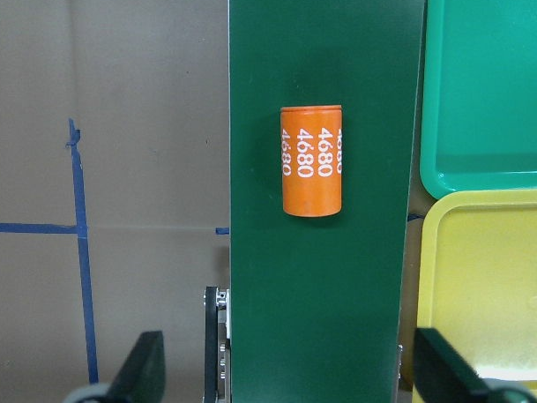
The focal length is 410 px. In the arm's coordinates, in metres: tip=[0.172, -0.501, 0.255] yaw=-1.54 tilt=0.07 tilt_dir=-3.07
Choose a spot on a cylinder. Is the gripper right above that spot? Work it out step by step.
Cylinder: pixel (310, 129)
Going straight down, the gripper lands at: (271, 225)
Error right in the image ~ 0.027 m
Error up in the image ~ 0.080 m
Image right, in the arm's axes = (cos(yaw), sin(yaw)) = (cos(-1.54), sin(-1.54)) = (0.031, -1.000)
Image up, in the arm's axes = (-sin(yaw), cos(yaw)) = (1.000, 0.031)
Move = error right * image right + error up * image up = 0.027 * (0.031, -1.000) + 0.080 * (1.000, 0.031) = (0.081, -0.025) m
Goal = tip + move = (0.172, -0.501) + (0.081, -0.025) = (0.253, -0.526) m
Length of the move = sqrt(0.081**2 + (-0.025)**2) = 0.085 m
Lined up (within 0.02 m)? 0.085 >= 0.02, so no
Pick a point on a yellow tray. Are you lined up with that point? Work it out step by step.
Yellow tray: pixel (479, 242)
Going straight down, the gripper lands at: (271, 225)
Error right in the image ~ 0.213 m
Error up in the image ~ -0.039 m
Image right, in the arm's axes = (cos(yaw), sin(yaw)) = (cos(-1.54), sin(-1.54)) = (0.031, -1.000)
Image up, in the arm's axes = (-sin(yaw), cos(yaw)) = (1.000, 0.031)
Move = error right * image right + error up * image up = 0.213 * (0.031, -1.000) + (-0.039) * (1.000, 0.031) = (-0.032, -0.214) m
Goal = tip + move = (0.172, -0.501) + (-0.032, -0.214) = (0.140, -0.715) m
Length of the move = sqrt((-0.032)**2 + (-0.214)**2) = 0.216 m
Lined up (within 0.02 m)? 0.216 >= 0.02, so no
